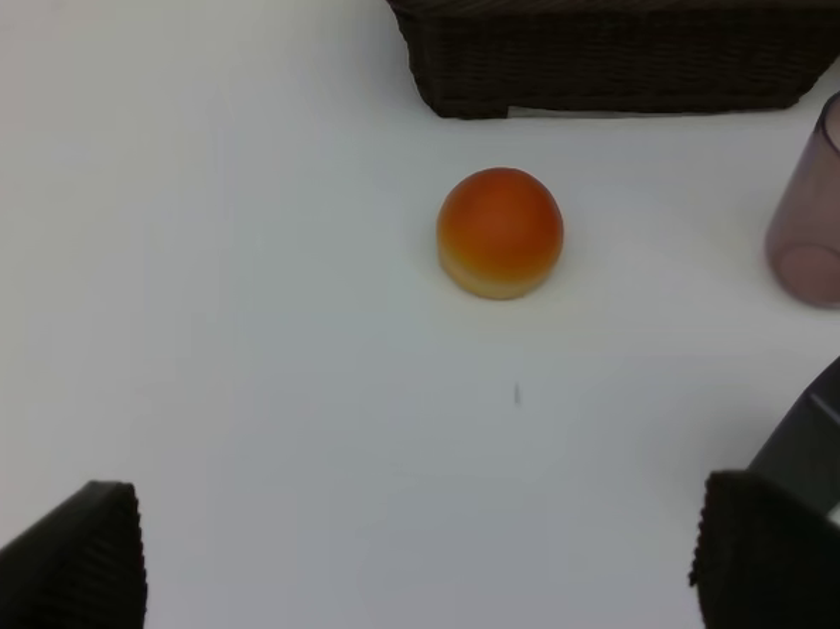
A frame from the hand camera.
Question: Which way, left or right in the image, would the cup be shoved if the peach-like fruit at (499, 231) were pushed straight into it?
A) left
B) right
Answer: B

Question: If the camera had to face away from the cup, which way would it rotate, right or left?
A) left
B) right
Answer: A

